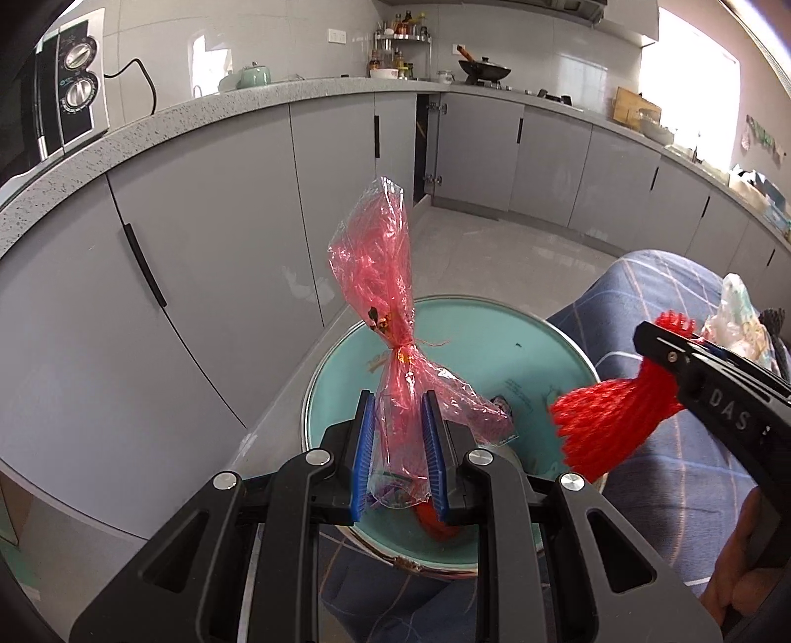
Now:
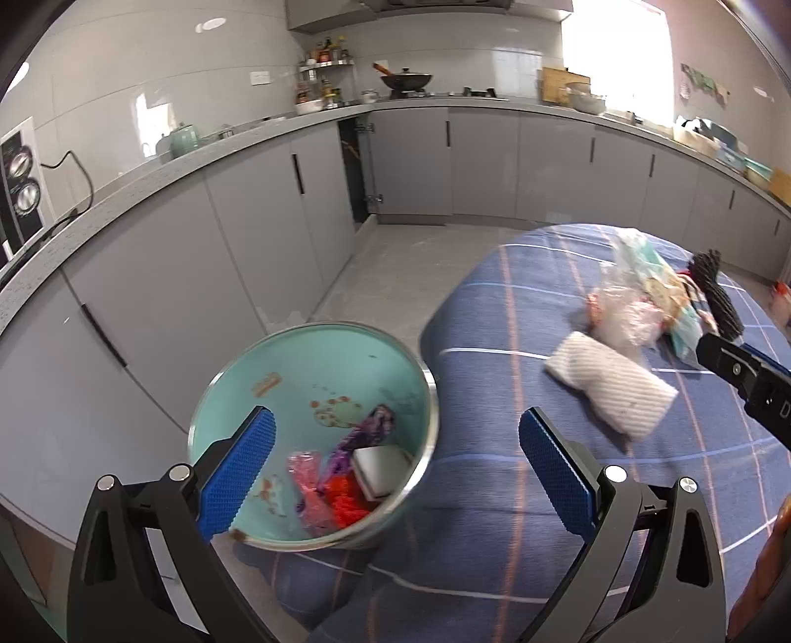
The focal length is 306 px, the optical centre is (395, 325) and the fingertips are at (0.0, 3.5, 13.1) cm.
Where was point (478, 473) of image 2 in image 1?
[658, 473]
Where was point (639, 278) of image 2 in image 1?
[741, 320]
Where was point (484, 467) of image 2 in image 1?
[662, 467]
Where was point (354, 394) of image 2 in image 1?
[471, 381]
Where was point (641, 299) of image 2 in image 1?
[743, 339]
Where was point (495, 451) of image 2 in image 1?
[665, 453]
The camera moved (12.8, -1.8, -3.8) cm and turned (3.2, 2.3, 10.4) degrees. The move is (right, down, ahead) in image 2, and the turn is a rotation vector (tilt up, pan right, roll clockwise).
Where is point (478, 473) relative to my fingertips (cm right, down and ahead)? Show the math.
Match in image 1: (658, 473)
Lens distortion: too large to triangulate
Depth ≈ 16.3 cm
Right of the camera ≈ 5.0 cm
Down from the camera ≈ 8.8 cm
From the fingertips = (right, down, depth) - fingertips = (5.0, 8.8, 16.3) - (0.0, 3.5, 13.1) = (5.0, 5.3, 3.2) cm
Between the fingers? no
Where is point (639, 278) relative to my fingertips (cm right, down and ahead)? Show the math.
Match in image 1: (741, 320)
Lens distortion: too large to triangulate
Depth ≈ 21.3 cm
Right of the camera ≈ 22.5 cm
Down from the camera ≈ -4.4 cm
From the fingertips = (right, down, depth) - fingertips = (22.5, -4.4, 21.3) - (0.0, 3.5, 13.1) = (22.5, -7.9, 8.2) cm
Between the fingers? no
